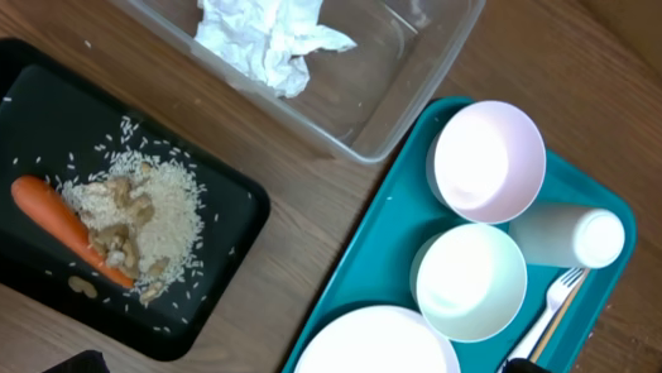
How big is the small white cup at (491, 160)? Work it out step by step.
True size ≈ 11.5 cm
Opposite edges: (455, 210), (525, 114)
Size in the image = √((525 - 455)² + (210 - 114)²) = 119 px
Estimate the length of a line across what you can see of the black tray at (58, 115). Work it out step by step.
True size ≈ 19.7 cm
Opposite edges: (27, 294), (136, 113)
Size in the image = √((136 - 27)² + (294 - 113)²) = 211 px
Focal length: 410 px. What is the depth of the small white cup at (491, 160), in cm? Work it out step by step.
Distance = focal length × true size / size in the image = 410 × 11.5 / 119 = 39.6 cm
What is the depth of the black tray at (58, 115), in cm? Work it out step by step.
Distance = focal length × true size / size in the image = 410 × 19.7 / 211 = 38.3 cm
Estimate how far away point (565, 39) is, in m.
0.458
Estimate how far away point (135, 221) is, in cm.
37.9
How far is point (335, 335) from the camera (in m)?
0.429
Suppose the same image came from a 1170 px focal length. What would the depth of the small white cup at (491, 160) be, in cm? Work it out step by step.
Distance = focal length × true size / size in the image = 1170 × 11.5 / 119 = 113.1 cm
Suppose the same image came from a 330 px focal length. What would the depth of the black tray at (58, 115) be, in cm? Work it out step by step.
Distance = focal length × true size / size in the image = 330 × 19.7 / 211 = 30.8 cm
